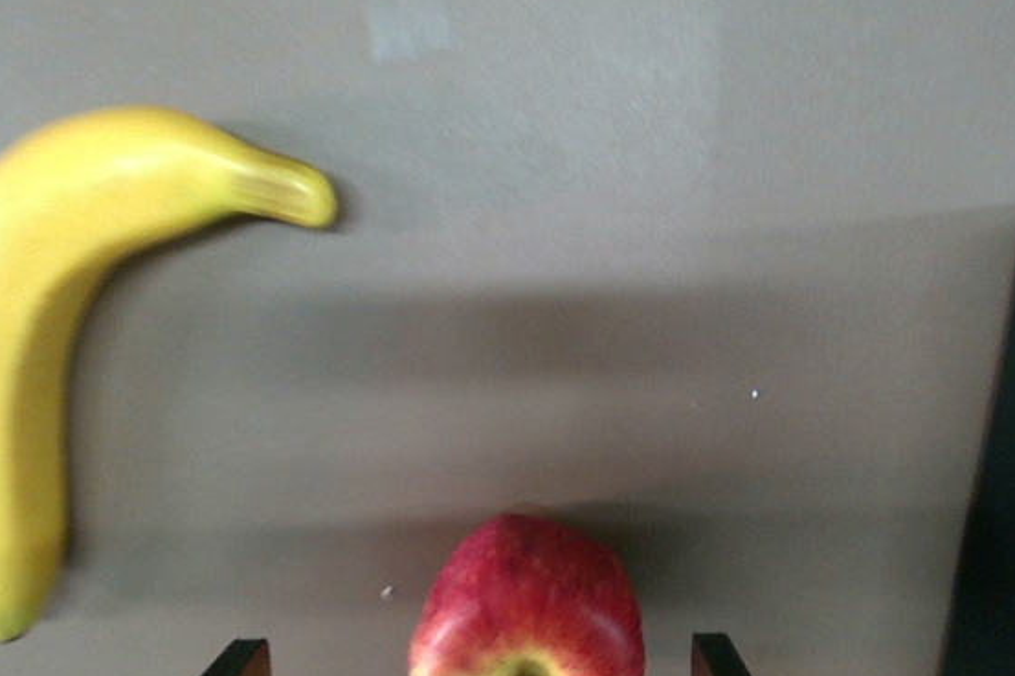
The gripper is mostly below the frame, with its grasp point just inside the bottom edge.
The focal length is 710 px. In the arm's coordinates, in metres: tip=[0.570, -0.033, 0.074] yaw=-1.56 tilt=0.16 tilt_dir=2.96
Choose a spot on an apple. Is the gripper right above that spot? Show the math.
Apple: pixel (529, 653)
Spot straight below the gripper: (496, 579)
Offset right in the image ~ 0.009 m
Offset up in the image ~ -0.017 m
Image right, in the arm's axes = (cos(yaw), sin(yaw)) = (cos(-1.56), sin(-1.56)) = (0.011, -1.000)
Image up, in the arm's axes = (-sin(yaw), cos(yaw)) = (1.000, 0.011)
Move = offset right * image right + offset up * image up = 0.009 * (0.011, -1.000) + (-0.017) * (1.000, 0.011) = (-0.017, -0.009) m
New position = tip + move = (0.570, -0.033) + (-0.017, -0.009) = (0.553, -0.042) m
Length of the move = sqrt((-0.017)**2 + (-0.009)**2) = 0.019 m
Lined up (within 0.02 m)? 0.019 < 0.02, so yes
